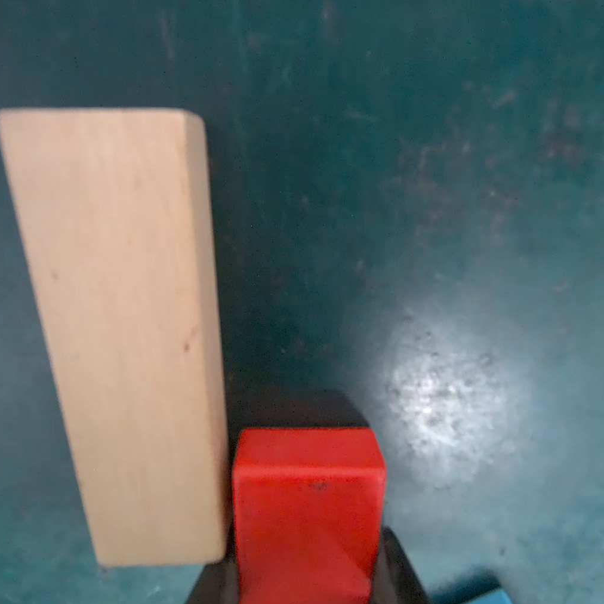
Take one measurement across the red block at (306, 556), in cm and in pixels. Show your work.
Real size ≈ 2.7 cm
Edges: (236, 556), (376, 556)
Size in the image = 376 − 236 = 140 px
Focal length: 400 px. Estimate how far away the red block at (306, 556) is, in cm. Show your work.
Distance = focal length × real size ÷ size in the image = 400 × 2.7 ÷ 140 = 7.7 cm
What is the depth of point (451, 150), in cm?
6.6
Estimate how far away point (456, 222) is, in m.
0.07
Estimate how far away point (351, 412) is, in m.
0.08
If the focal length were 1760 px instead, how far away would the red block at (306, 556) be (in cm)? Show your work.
Distance = focal length × real size ÷ size in the image = 1760 × 2.7 ÷ 140 = 33.9 cm
